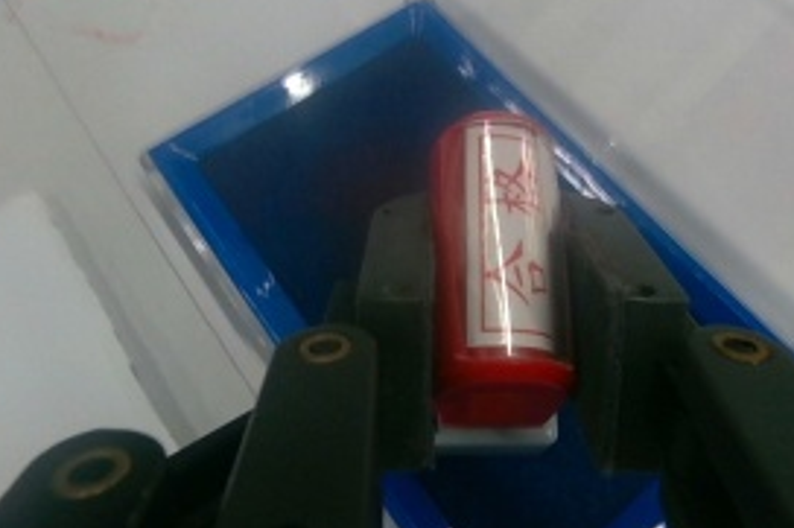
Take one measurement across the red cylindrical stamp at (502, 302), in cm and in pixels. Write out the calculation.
Actual size ≈ 4.7 cm
Edges: (499, 112), (504, 424)
Size in the image = √((504 - 499)² + (424 - 112)²) = 312 px
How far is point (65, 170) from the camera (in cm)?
16.7
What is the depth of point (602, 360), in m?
0.07
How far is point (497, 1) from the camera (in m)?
0.20
